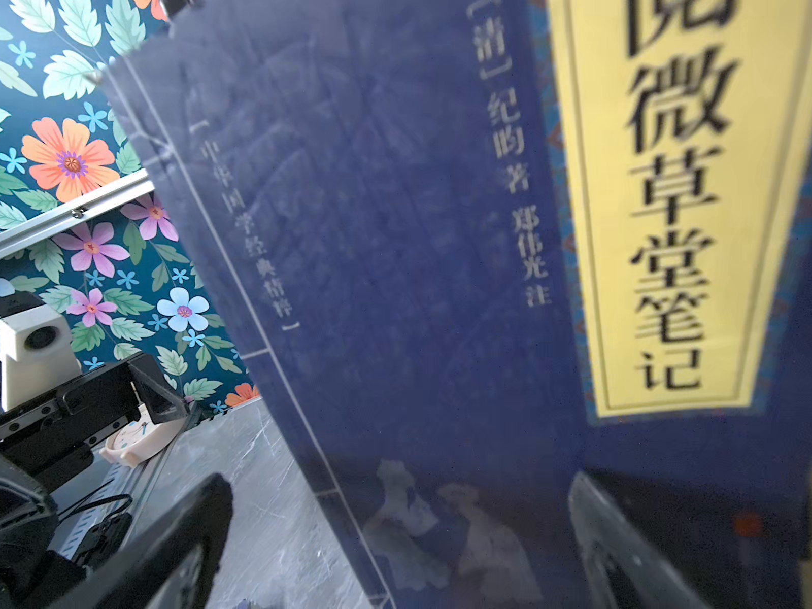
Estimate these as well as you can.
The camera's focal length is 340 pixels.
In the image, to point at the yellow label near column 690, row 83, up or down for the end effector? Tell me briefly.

Up, in its own frame.

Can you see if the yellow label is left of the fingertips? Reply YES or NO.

NO

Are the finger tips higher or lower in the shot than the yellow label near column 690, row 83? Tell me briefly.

The finger tips are lower in the shot.

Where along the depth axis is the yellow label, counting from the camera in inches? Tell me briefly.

The depth is 2.0 in.

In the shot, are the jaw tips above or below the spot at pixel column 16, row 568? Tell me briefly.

The jaw tips appear above the spot at pixel column 16, row 568 in the shot.

